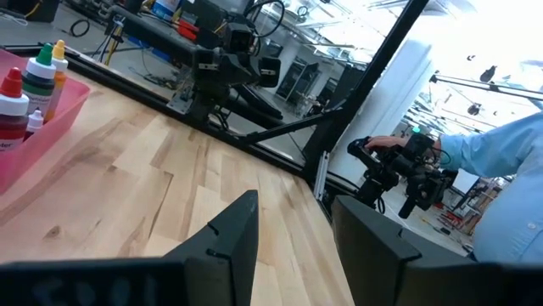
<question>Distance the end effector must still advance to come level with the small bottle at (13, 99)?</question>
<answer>About 9.1 centimeters</answer>
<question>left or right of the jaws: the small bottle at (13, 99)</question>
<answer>Left</answer>
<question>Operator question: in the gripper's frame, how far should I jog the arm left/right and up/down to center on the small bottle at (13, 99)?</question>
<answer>Left 18.9 centimeters, then up 2.8 centimeters</answer>
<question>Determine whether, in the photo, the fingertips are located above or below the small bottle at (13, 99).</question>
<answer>Below</answer>
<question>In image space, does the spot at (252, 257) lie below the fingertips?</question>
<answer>Yes</answer>
